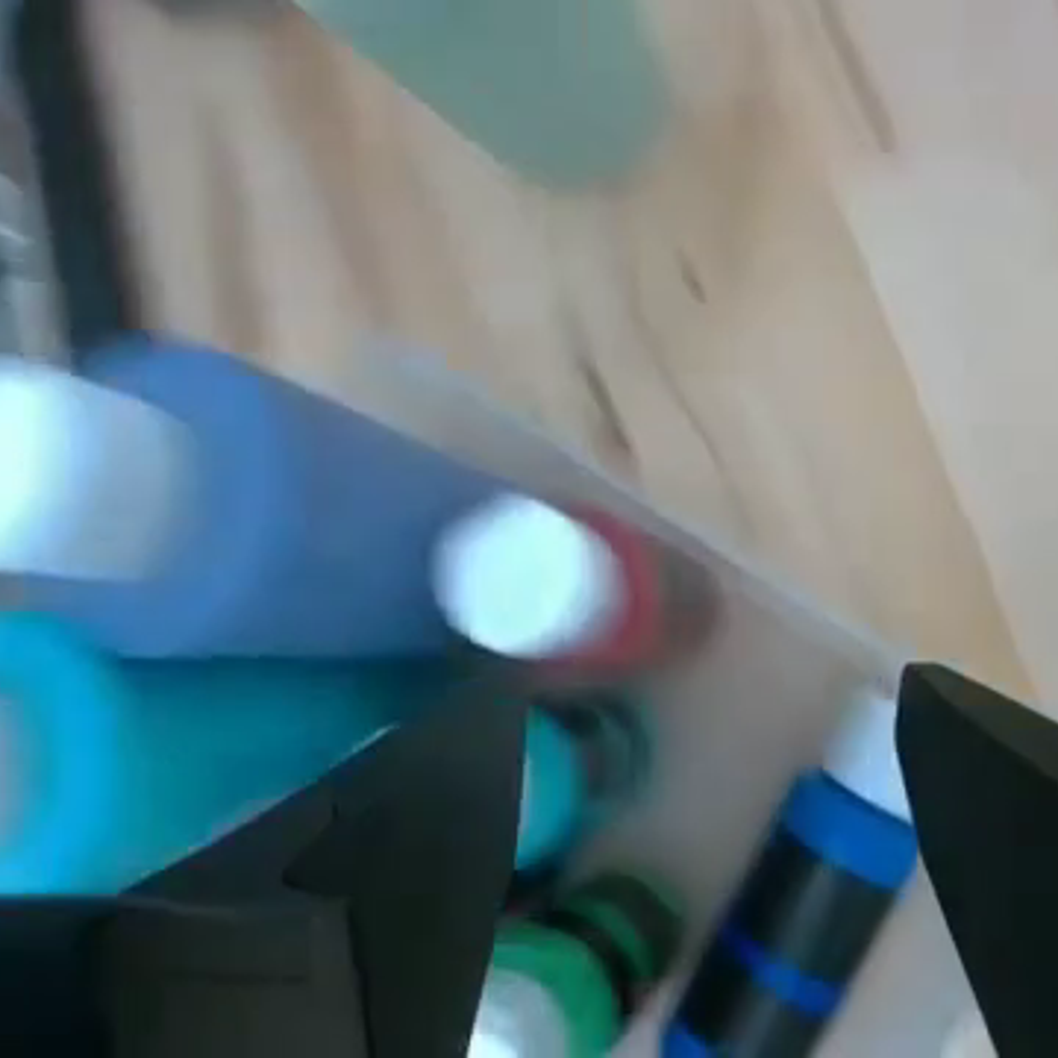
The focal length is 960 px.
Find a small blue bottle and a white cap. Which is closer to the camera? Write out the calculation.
Small blue bottle: pixel (833, 865), depth ≈ 20.0 cm
White cap: pixel (30, 465), depth ≈ 12.4 cm
Depths: 12.4 < 20.0
Closer: white cap
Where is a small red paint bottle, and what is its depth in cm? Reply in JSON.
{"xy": [565, 589], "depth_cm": 16.4}
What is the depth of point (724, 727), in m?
0.250
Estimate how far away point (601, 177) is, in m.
0.280
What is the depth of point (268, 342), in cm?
30.5
